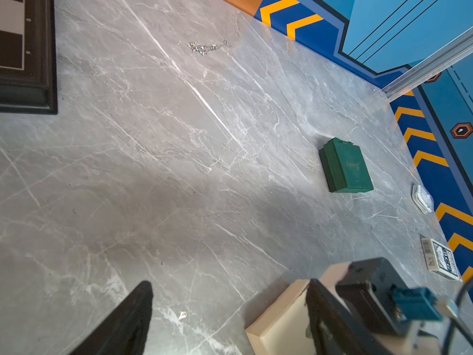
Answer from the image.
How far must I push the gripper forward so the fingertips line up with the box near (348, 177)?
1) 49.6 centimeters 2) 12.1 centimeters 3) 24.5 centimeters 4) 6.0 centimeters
3
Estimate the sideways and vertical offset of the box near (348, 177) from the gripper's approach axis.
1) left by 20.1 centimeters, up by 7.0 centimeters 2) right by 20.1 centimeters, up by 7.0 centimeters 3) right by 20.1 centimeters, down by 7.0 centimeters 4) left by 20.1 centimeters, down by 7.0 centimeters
3
